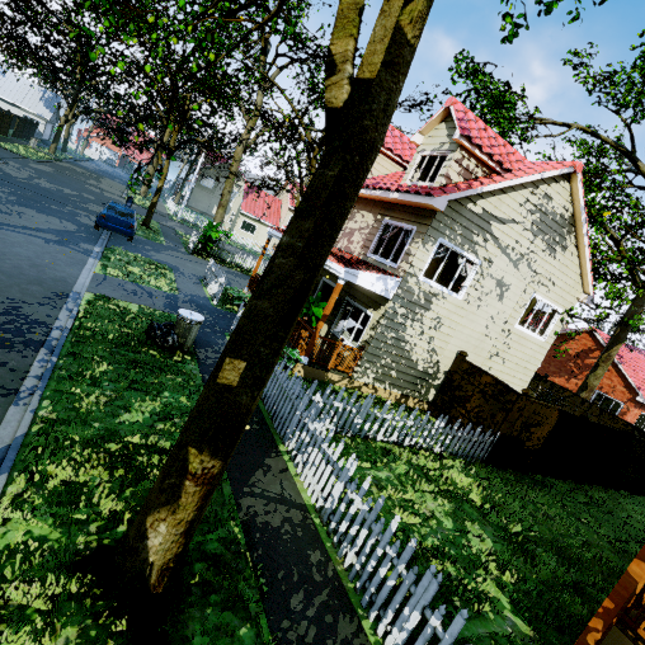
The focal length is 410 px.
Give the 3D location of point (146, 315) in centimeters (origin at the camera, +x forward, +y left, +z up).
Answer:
(1149, 495, 20)

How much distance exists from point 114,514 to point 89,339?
16.3 ft

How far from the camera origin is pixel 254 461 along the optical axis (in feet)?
23.3

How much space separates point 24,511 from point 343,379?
9194mm

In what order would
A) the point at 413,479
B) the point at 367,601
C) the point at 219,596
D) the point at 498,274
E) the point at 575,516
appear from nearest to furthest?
the point at 219,596
the point at 367,601
the point at 413,479
the point at 575,516
the point at 498,274

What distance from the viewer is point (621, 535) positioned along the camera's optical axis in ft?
37.7

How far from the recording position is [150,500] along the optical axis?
3.95 metres

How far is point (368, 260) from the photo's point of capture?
14191mm

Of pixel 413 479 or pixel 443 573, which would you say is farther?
pixel 413 479

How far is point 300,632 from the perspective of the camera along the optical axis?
4.43m

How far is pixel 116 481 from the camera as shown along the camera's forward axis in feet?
17.1

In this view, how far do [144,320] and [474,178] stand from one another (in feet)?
34.6

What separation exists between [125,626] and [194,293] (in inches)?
524

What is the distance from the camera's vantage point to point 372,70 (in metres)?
3.37

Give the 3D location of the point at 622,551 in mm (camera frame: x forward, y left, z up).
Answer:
(10444, -7778, -5930)

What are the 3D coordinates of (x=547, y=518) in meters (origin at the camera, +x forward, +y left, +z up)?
(9.89, -5.52, -4.80)

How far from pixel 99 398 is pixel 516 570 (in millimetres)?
7989

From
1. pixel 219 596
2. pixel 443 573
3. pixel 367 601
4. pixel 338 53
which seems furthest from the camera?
pixel 443 573

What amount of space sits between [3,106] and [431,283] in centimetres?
6409

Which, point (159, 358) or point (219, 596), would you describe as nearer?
point (219, 596)

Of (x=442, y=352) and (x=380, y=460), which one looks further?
(x=442, y=352)

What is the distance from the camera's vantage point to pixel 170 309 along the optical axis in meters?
13.0

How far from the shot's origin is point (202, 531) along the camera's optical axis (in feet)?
17.0
